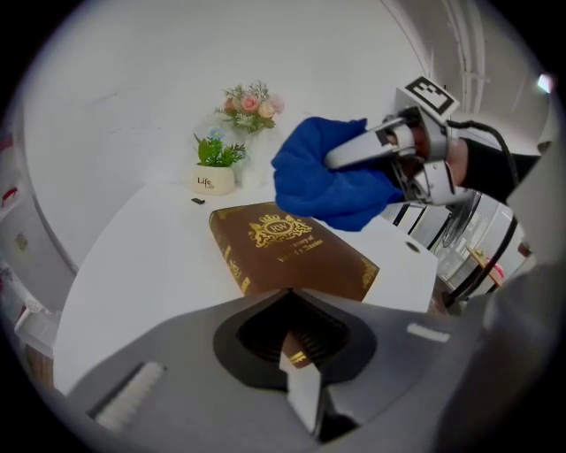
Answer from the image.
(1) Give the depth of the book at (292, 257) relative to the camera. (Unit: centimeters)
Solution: Approximately 14.8 centimetres.
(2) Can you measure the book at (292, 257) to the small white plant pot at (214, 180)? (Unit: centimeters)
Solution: Approximately 29.8 centimetres.
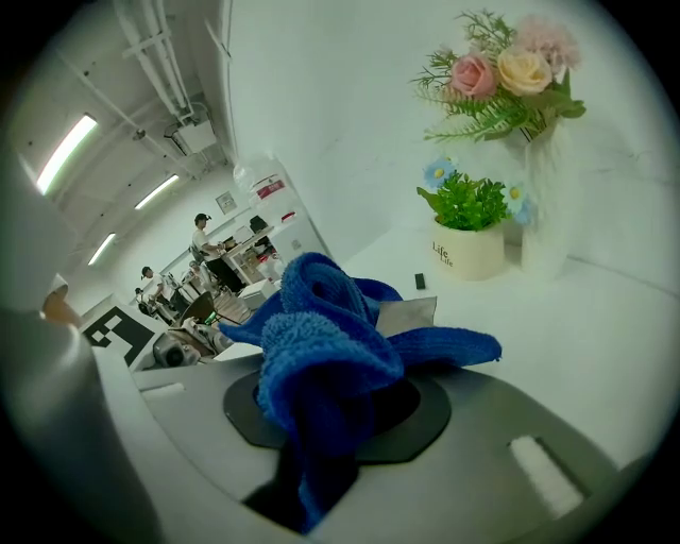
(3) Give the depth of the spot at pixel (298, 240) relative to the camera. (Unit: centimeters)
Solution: Approximately 100.5 centimetres.
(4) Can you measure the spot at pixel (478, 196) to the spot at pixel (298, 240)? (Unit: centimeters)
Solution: Approximately 97.1 centimetres.
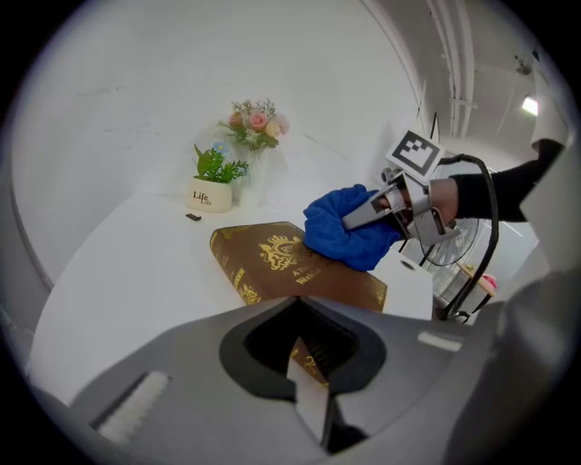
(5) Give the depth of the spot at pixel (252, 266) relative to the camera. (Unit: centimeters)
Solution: Approximately 13.7 centimetres.
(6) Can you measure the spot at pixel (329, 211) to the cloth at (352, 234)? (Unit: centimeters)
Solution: Approximately 5.0 centimetres.
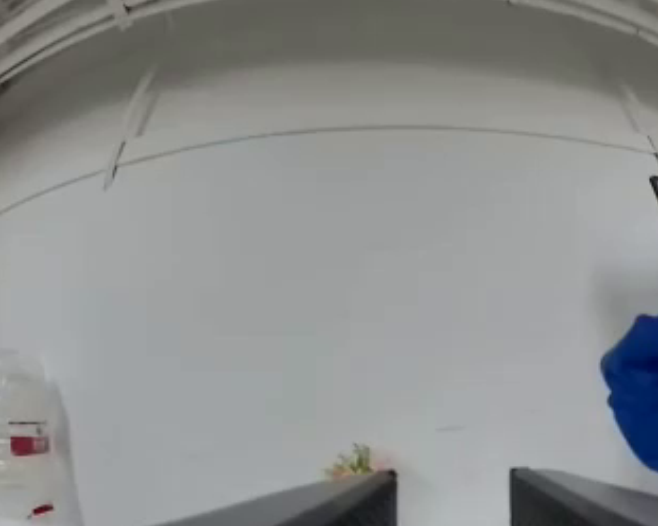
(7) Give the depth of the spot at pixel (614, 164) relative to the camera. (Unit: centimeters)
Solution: Approximately 105.5 centimetres.
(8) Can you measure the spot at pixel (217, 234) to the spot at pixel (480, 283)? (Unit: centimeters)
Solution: Approximately 87.3 centimetres.
